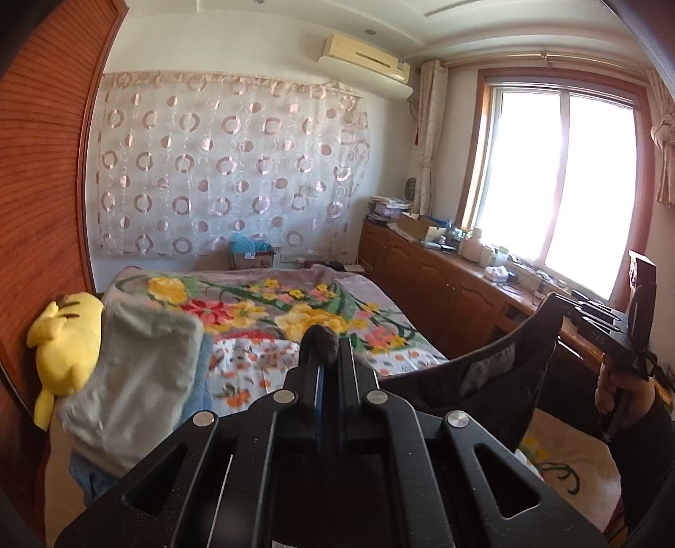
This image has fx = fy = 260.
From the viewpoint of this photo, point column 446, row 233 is 187.9 centimeters away.
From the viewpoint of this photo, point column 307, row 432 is 6.5 centimeters away.
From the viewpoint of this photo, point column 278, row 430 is 6.4 centimeters away.
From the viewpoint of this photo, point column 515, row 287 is 132.9 centimeters away.
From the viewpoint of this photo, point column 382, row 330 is 112.8 centimeters away.
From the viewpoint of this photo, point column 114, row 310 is 22.8 centimeters away.
